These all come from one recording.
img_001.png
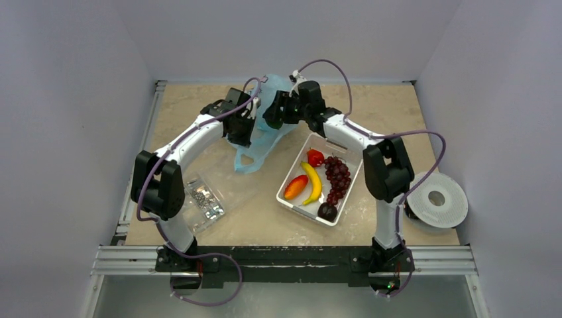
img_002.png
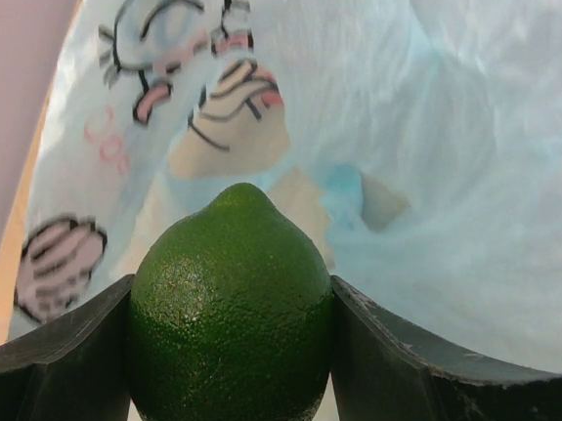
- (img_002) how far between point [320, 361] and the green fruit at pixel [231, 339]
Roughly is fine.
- approx. 3cm
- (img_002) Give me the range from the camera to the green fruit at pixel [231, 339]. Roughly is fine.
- approx. 10cm
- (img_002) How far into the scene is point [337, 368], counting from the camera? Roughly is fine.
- approx. 13cm
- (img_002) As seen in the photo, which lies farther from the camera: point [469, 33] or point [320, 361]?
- point [469, 33]
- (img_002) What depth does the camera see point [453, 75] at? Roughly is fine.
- approx. 25cm
